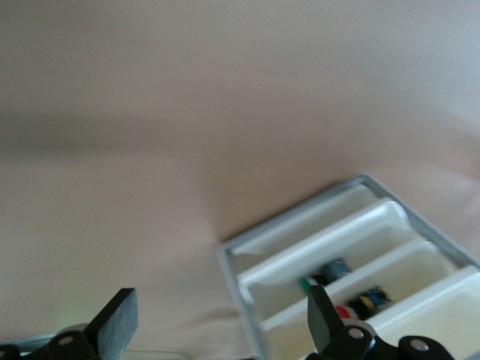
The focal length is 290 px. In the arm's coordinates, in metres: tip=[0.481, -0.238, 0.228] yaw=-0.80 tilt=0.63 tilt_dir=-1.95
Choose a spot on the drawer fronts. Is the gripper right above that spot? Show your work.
Drawer fronts: pixel (337, 254)
Spot straight below the gripper: (174, 122)
Error right in the picture ≈ 0.208 m
Error up in the picture ≈ -0.220 m
Picture right, in the arm's axes = (cos(yaw), sin(yaw)) = (cos(-0.80), sin(-0.80)) = (0.697, -0.717)
Picture up, in the arm's axes = (-sin(yaw), cos(yaw)) = (0.717, 0.697)
Move = error right × picture right + error up × picture up = 0.208 × (0.697, -0.717) + (-0.220) × (0.717, 0.697) = (-0.013, -0.302) m
Target = tip + move = (0.481, -0.238) + (-0.013, -0.302) = (0.468, -0.540) m
Distance to move = √((-0.013)² + (-0.302)²) = 0.302 m
Lined up (within 0.02 m)? 0.302 ≥ 0.02, so no
